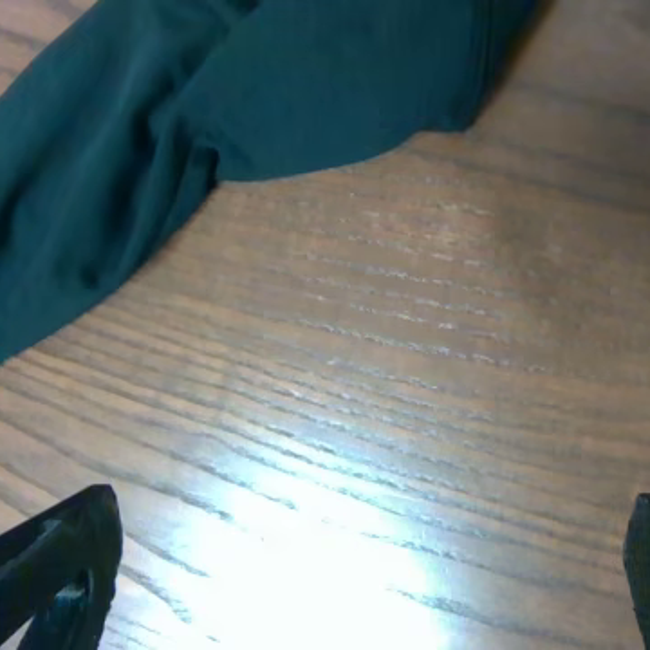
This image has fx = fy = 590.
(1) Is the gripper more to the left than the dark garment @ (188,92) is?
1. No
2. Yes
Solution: 1
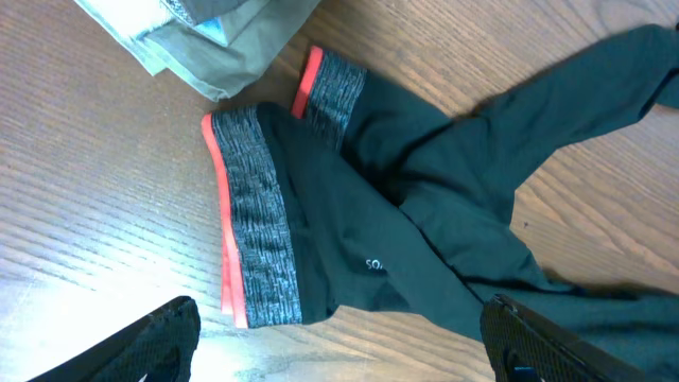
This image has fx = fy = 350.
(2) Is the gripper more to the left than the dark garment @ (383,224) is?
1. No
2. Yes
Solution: 2
